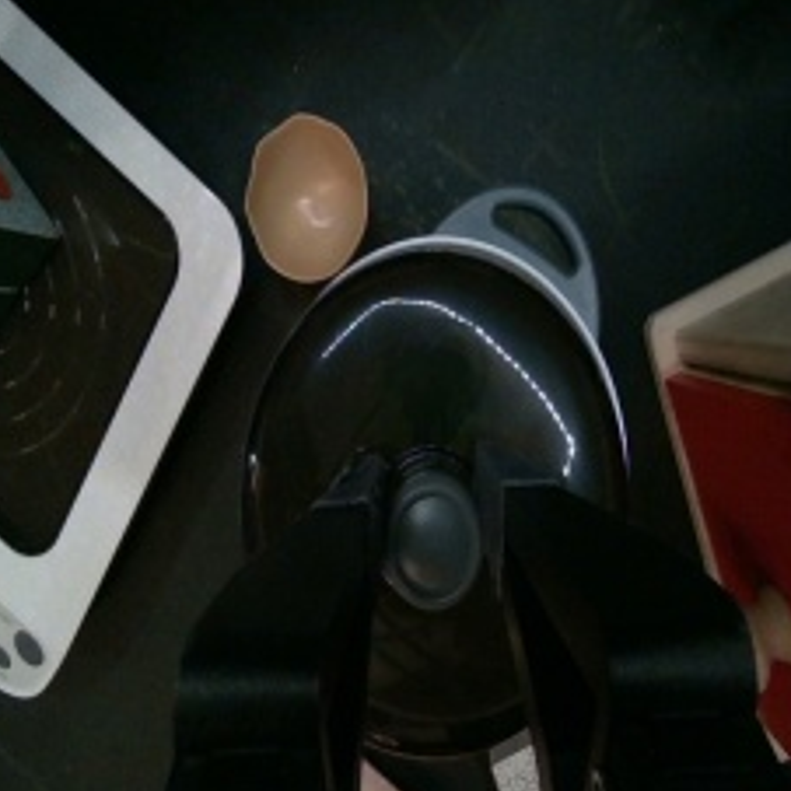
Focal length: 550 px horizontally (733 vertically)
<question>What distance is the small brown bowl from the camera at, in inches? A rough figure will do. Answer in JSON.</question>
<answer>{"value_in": 8}</answer>
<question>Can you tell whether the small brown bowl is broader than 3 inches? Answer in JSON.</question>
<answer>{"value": false}</answer>
